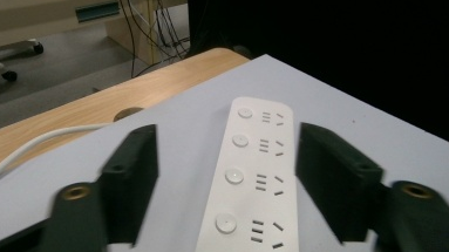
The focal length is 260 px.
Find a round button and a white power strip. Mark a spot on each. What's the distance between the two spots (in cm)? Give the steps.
Round button: at (224, 218), depth ≈ 17.9 cm
White power strip: at (249, 230), depth ≈ 17.5 cm
Difference across the image ≈ 1.8 cm
Depth difference = 17.9 − 17.5 = 0.4 cm
Total distance = √(difference across the image² + depth difference²) = √(1.8² + 0.4²) = 1.8 cm
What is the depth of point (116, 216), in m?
0.073
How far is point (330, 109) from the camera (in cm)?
32.8
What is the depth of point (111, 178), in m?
0.070
